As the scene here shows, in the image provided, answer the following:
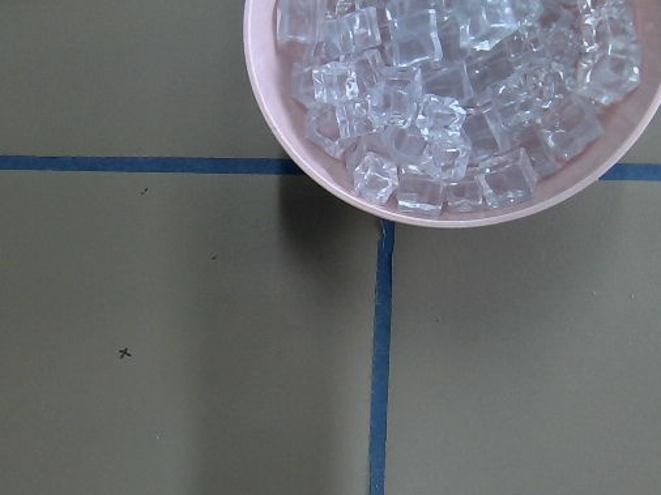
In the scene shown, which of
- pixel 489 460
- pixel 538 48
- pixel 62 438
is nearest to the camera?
pixel 538 48

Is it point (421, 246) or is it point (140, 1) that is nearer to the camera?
point (421, 246)

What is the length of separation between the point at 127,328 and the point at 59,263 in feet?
0.215

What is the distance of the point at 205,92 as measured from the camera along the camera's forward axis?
404 millimetres

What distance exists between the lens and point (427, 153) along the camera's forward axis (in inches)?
12.76

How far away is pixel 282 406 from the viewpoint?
380 millimetres

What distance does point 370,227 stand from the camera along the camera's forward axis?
385 mm

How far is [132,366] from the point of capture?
0.392m

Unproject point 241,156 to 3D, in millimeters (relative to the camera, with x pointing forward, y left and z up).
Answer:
(397, 59, 60)

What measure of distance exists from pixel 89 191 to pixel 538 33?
11.53 inches

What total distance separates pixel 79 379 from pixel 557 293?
0.312 m

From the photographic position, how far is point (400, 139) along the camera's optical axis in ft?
1.069

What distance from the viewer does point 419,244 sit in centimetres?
38.1

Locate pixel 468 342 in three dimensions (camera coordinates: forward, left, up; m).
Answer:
(0.373, -0.085, -0.059)

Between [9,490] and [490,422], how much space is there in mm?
318

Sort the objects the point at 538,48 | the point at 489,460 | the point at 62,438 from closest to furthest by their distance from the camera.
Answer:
the point at 538,48 < the point at 489,460 < the point at 62,438

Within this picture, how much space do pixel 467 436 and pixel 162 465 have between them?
0.638 feet

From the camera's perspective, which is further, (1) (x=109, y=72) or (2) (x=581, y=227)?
(1) (x=109, y=72)

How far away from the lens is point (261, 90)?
11.87 inches

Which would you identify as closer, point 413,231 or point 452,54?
point 452,54

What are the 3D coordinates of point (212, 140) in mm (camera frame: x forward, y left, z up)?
(400, 78, 71)

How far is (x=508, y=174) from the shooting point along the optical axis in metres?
0.320

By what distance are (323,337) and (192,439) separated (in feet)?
0.353
